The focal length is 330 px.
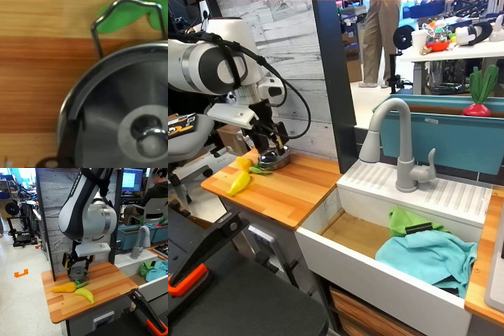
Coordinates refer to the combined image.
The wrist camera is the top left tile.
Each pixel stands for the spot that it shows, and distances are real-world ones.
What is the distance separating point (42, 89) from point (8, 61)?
2.5 cm

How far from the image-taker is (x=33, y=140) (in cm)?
21.2

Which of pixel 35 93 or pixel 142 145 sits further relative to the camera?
pixel 35 93

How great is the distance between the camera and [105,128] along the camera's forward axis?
0.176m

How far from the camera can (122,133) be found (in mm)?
178

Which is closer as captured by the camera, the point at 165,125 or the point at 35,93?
the point at 165,125

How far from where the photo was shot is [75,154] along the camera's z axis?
0.418 feet

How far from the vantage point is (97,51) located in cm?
18.8

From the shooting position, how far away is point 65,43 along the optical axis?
0.621 ft

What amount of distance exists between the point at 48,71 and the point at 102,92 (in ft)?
0.136

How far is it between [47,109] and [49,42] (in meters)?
0.042

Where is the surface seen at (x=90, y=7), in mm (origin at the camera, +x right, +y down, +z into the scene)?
(4, -42, 182)

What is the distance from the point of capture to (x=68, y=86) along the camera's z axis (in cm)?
19.9

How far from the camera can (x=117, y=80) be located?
0.547 feet

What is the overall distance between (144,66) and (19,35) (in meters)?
0.072

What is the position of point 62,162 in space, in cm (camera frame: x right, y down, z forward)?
(-0.7, 2.8, 11.7)

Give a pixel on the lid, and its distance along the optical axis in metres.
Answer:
(117, 89), 0.169 metres
